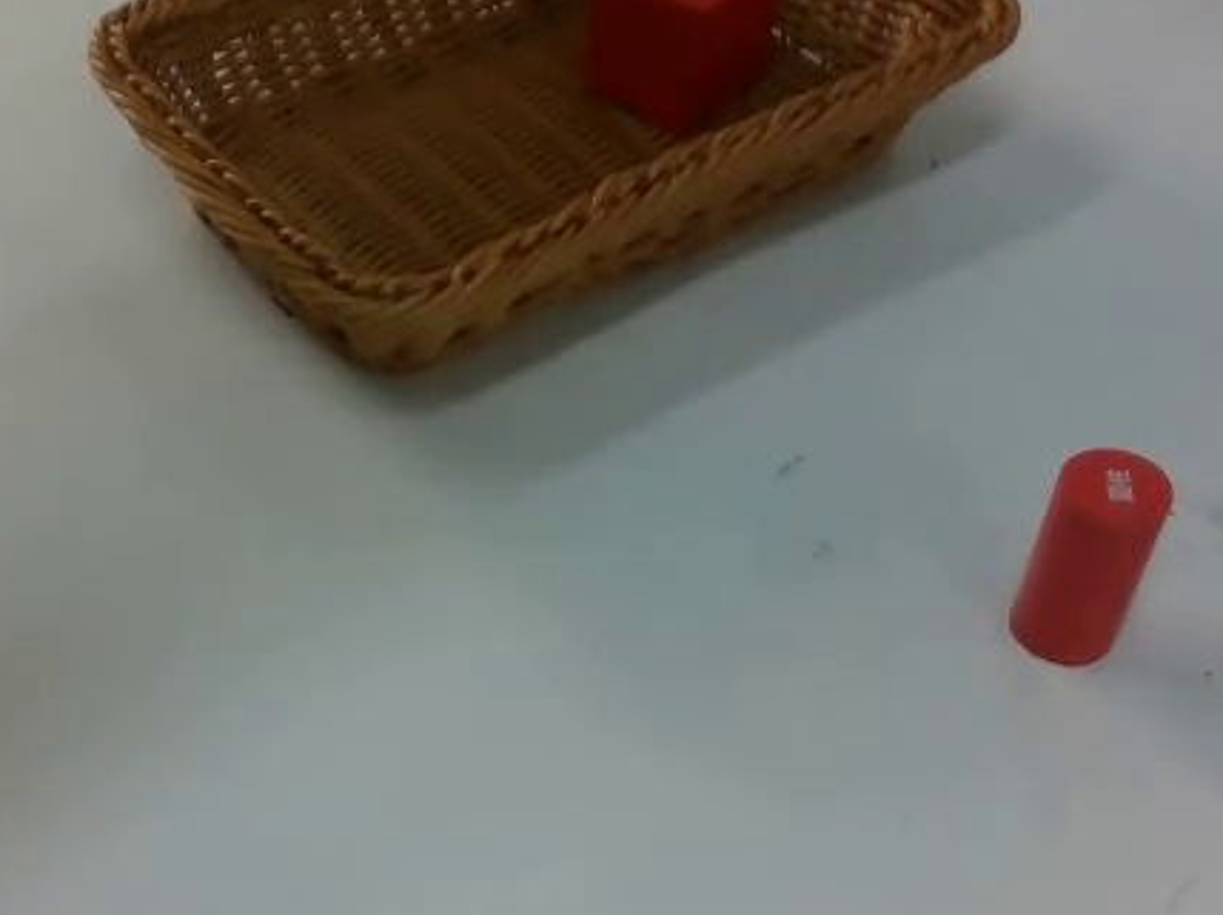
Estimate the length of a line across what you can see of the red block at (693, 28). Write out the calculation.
Real size ≈ 7.0 cm
Edge pixels: (590, 8), (772, 44)
Size in the image = √((772 - 590)² + (44 - 8)²) = 186 px
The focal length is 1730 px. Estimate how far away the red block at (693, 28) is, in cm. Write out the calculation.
Distance from the camera = focal length × real size / size in the image = 1730 × 7.0 / 186 = 65.1 cm
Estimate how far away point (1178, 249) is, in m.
0.624
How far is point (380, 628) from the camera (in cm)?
51.4
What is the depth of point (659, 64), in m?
0.631
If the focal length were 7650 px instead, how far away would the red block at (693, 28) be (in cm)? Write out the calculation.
Distance from the camera = focal length × real size / size in the image = 7650 × 7.0 / 186 = 287.9 cm
